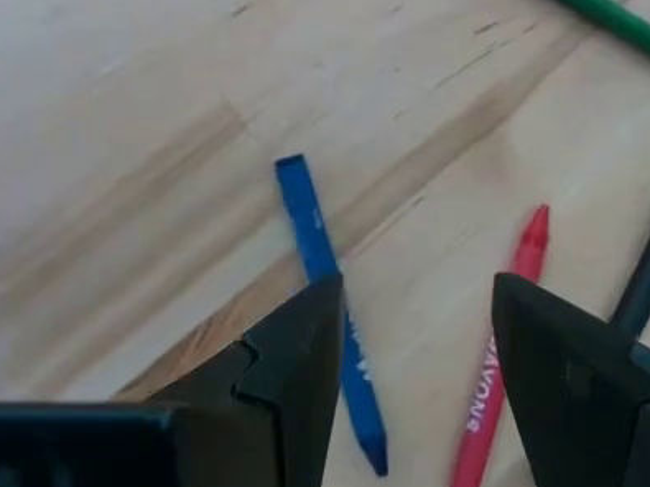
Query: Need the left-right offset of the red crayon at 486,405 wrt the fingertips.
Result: The lateral move that lines the hand up with the red crayon at 486,405 is 2.1 cm to the right.
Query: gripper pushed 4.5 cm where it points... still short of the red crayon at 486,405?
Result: No
